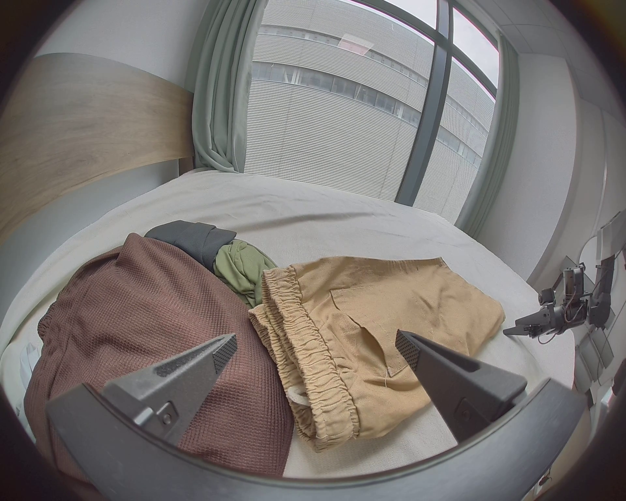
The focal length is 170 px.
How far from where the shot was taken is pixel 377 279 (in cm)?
26.8

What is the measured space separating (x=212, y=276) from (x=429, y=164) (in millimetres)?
1618

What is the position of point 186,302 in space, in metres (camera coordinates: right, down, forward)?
(-0.121, 0.050, 0.135)

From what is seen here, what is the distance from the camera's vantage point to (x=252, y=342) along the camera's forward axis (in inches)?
5.39

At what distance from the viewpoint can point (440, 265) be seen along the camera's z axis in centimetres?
38.6

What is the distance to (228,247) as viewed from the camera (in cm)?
21.9

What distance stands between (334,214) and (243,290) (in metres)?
0.431

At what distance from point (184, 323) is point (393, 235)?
56.3 cm

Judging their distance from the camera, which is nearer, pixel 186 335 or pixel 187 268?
pixel 186 335

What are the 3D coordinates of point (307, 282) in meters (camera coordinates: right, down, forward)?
(-0.005, 0.033, 0.175)

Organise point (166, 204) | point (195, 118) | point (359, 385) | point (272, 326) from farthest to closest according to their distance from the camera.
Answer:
1. point (195, 118)
2. point (166, 204)
3. point (272, 326)
4. point (359, 385)

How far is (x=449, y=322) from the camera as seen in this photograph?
0.198m

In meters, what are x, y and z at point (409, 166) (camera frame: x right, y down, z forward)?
(0.807, -0.699, 1.192)

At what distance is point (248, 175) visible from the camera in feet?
2.962

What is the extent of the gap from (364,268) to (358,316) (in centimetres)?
10.2

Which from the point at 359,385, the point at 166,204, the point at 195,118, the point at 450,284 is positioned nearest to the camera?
the point at 359,385

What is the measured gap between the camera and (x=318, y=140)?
3.306 feet

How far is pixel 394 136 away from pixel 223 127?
119.4 centimetres

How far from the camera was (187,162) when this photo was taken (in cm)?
78.2

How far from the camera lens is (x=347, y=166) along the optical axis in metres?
1.134

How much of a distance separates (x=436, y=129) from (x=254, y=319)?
164.1 centimetres

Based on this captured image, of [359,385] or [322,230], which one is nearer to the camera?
[359,385]

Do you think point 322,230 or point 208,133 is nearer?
point 322,230
